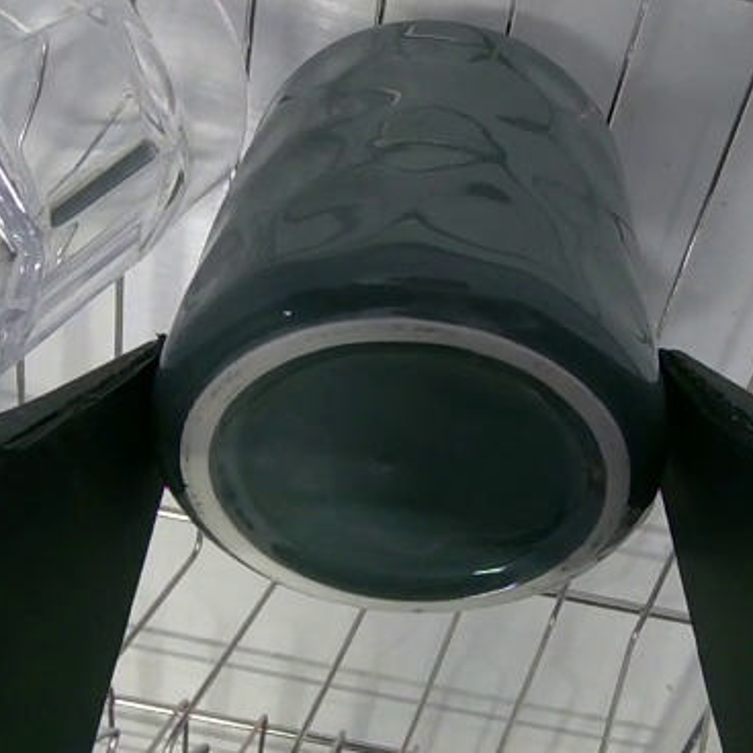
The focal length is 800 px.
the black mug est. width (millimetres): 73
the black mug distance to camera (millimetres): 110
